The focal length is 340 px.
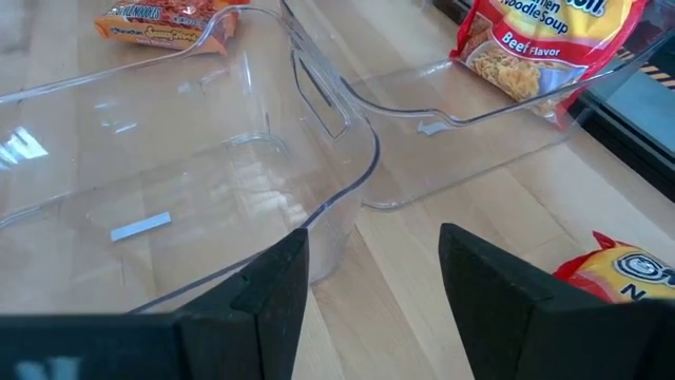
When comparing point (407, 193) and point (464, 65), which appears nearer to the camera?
point (407, 193)

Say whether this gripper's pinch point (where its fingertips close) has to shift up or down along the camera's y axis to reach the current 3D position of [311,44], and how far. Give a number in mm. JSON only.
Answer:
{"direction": "up", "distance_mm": 109}

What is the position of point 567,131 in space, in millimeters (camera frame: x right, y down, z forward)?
(215, -56, 316)

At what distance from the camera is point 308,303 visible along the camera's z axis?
0.216 meters

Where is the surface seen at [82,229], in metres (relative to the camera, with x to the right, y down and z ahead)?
(-0.181, 0.027, 0.242)

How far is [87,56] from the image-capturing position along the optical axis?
365mm

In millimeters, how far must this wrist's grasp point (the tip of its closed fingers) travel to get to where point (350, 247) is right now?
133

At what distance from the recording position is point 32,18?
1.333 feet

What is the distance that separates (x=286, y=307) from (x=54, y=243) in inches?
9.62

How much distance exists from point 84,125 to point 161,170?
9.8 cm

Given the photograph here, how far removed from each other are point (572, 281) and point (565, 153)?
14.9cm

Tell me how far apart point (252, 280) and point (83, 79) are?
0.383 metres

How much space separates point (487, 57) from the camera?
13.26 inches

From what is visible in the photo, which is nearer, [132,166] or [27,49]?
[132,166]

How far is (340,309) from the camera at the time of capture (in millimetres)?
214

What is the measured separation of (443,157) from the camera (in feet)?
0.960

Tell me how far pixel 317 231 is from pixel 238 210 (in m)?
0.062

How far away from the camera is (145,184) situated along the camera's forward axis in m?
0.267

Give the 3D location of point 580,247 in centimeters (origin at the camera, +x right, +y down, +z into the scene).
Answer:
(17.6, 4.0, 24.4)

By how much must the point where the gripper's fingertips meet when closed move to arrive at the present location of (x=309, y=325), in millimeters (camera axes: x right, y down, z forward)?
(-27, 63, 99)

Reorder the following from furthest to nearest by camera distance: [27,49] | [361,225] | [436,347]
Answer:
[27,49] > [361,225] > [436,347]

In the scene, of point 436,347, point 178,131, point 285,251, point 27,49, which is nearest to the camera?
point 285,251

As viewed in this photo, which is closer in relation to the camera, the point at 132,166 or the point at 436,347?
the point at 436,347

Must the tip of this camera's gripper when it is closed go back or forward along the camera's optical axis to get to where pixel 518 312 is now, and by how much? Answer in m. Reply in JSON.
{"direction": "back", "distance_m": 0.043}

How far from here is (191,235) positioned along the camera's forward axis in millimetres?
242

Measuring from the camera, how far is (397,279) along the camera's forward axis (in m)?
0.227

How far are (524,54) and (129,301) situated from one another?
1.207 feet
